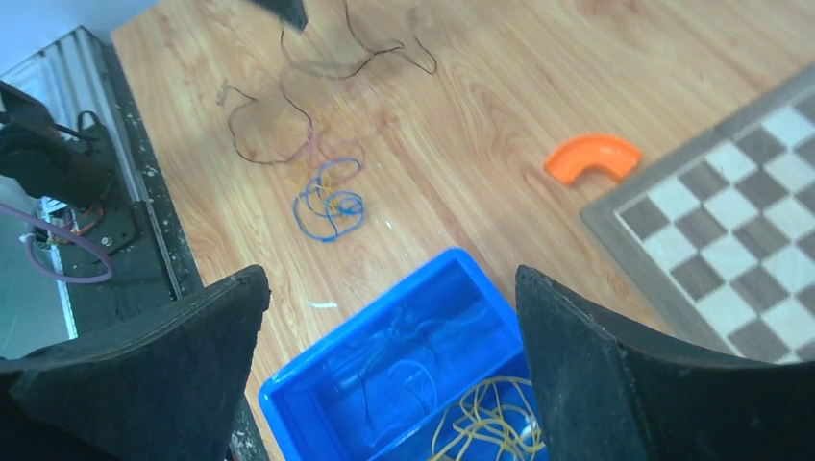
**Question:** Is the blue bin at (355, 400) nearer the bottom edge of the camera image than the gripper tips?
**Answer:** Yes.

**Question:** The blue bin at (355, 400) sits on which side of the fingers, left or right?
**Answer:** The answer is left.

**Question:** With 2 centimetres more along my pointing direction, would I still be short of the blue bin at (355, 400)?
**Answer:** yes

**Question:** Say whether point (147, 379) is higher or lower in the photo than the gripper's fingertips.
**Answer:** Point (147, 379) is lower in the photo.

